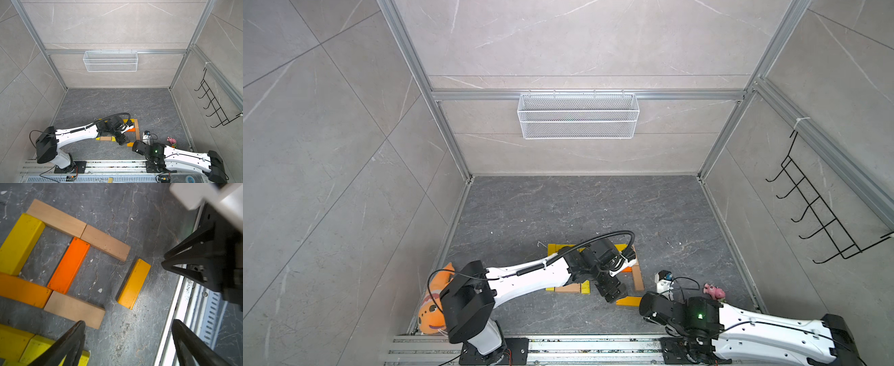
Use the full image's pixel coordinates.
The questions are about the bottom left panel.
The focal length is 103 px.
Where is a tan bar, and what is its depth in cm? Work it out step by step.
Position in the image: (74, 308)
Endpoints: (48, 300), (102, 319)
Size in the image = sqrt((102 - 48)**2 + (319 - 300)**2) = 57 px
True size ~ 8.9 cm
Distance from the camera = focal length * true size / size in the image = 103 * 8.9 / 57 = 16.1 cm
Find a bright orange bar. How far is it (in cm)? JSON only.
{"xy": [68, 265], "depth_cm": 17.3}
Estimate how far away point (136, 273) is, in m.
0.201
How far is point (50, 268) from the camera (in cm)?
17.8
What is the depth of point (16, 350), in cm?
14.2
